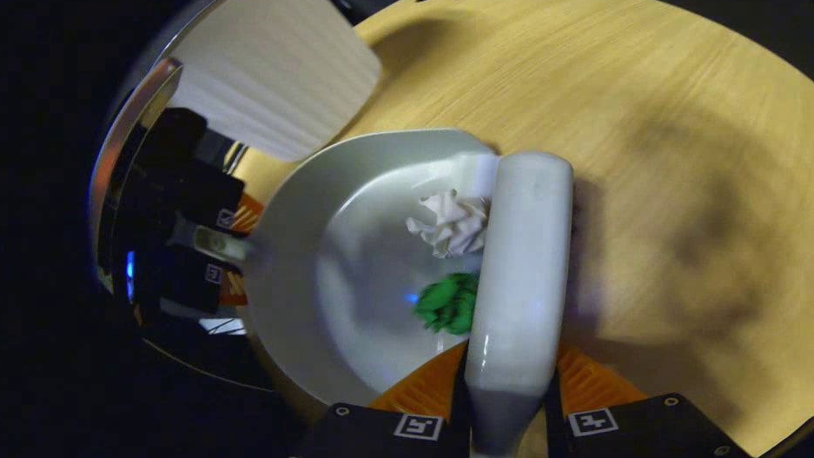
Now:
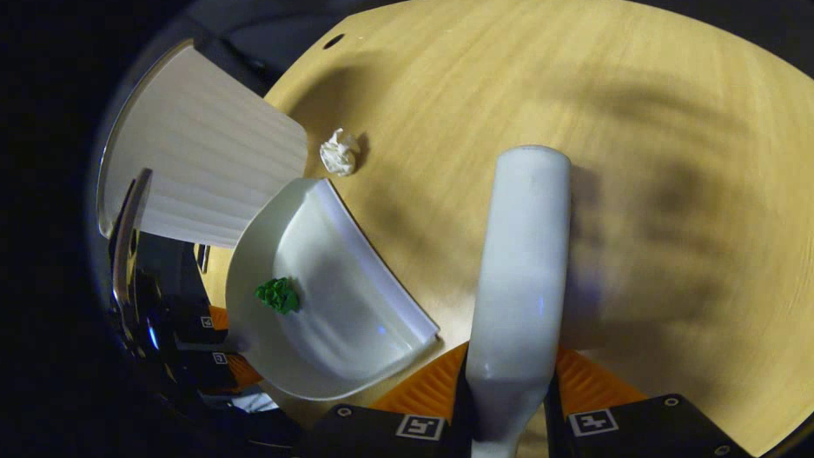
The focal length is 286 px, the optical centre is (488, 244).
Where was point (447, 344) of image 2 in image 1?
hidden
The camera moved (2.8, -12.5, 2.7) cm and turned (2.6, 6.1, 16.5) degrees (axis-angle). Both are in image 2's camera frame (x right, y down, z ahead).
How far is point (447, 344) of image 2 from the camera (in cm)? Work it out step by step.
Match in image 1: hidden, so can't triangulate
Depth by eye ≈ 17.5 cm
